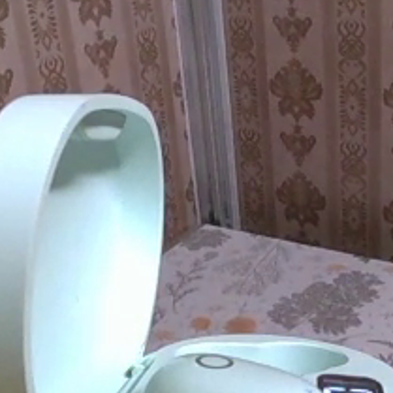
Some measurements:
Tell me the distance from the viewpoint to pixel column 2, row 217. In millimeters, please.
73 mm.

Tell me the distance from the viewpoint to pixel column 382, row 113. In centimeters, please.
78.1 cm.

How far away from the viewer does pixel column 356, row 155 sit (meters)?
0.820 m.

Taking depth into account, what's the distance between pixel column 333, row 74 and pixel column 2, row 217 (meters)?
0.758 m.

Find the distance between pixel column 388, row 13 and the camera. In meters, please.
0.737 m.

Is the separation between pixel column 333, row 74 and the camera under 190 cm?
Yes.

